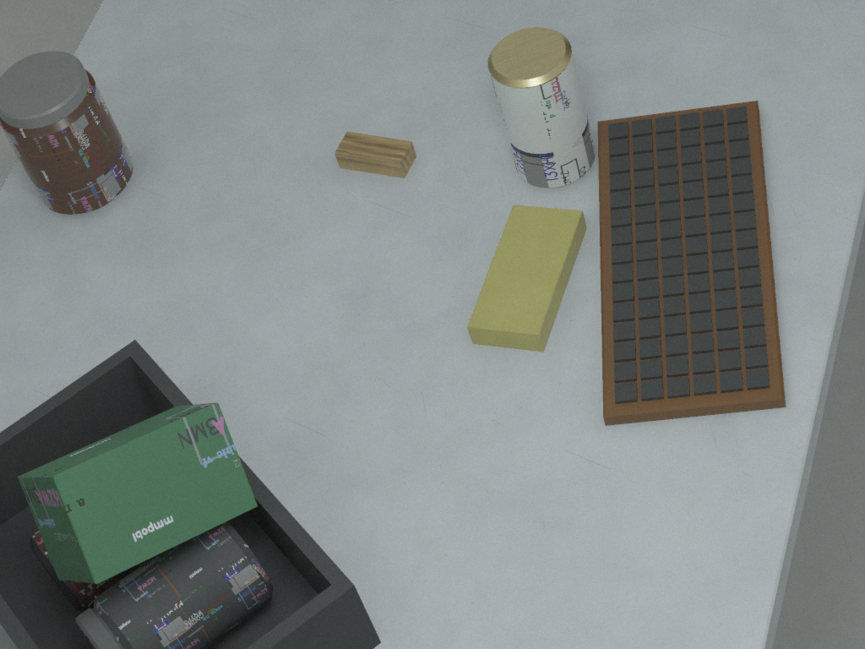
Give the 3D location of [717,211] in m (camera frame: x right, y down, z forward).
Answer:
(0.219, -0.087, 1.568)

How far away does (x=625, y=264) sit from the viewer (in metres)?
1.555

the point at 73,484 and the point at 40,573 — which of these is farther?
the point at 40,573

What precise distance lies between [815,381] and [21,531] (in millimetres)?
601

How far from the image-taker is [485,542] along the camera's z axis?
1.443 metres

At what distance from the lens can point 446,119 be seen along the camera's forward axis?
1723mm

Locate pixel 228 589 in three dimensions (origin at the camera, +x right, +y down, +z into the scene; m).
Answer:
(-0.139, 0.181, 1.393)

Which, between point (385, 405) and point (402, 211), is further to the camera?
point (402, 211)

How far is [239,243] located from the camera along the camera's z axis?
1685 millimetres

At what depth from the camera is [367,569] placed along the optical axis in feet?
4.760

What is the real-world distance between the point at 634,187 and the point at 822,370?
228mm

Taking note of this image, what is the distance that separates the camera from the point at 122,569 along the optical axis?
134.6cm

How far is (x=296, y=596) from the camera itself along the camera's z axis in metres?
1.447

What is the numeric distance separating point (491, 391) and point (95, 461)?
0.326 meters

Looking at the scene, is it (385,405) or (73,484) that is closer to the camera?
(73,484)

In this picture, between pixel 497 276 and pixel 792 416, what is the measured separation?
0.257 metres

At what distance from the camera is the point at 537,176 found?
1633mm
